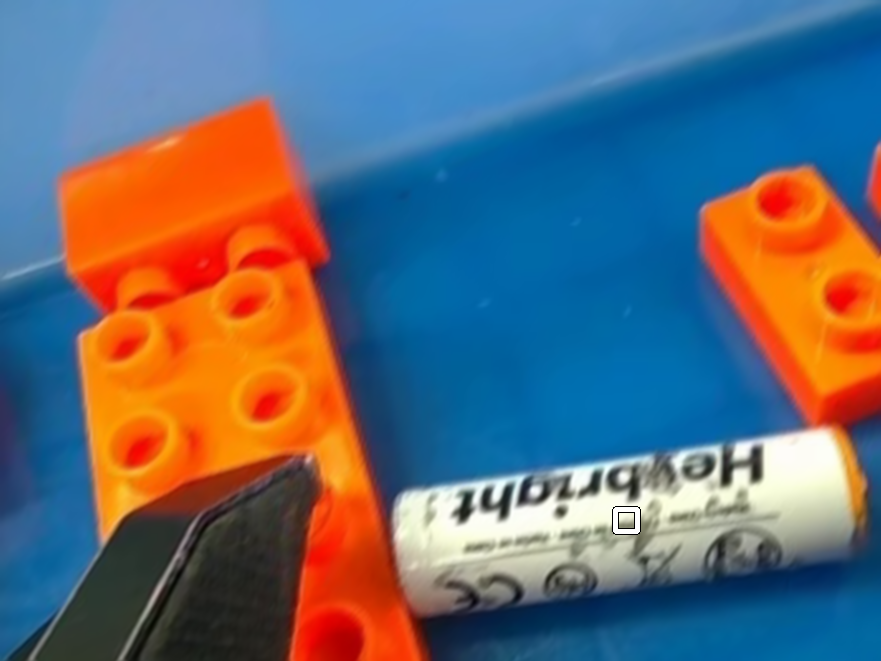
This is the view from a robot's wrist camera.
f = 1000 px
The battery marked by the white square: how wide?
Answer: About 1.5cm.
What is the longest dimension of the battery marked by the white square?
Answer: About 5.3cm.
